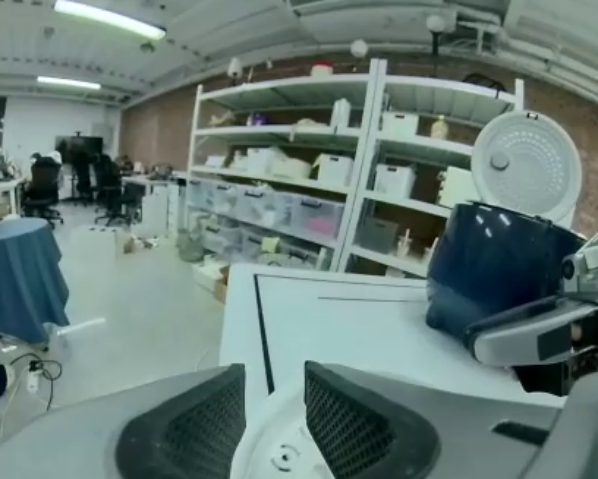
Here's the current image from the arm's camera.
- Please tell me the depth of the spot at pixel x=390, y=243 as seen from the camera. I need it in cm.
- 155.5 centimeters
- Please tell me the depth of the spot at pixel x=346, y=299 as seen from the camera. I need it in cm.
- 39.6 centimeters
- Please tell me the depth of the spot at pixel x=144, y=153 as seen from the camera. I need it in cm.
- 399.5 centimeters
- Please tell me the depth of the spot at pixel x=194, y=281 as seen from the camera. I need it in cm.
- 187.8 centimeters
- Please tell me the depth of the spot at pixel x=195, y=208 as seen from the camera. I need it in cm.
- 237.7 centimeters
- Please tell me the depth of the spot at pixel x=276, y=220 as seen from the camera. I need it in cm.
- 178.5 centimeters
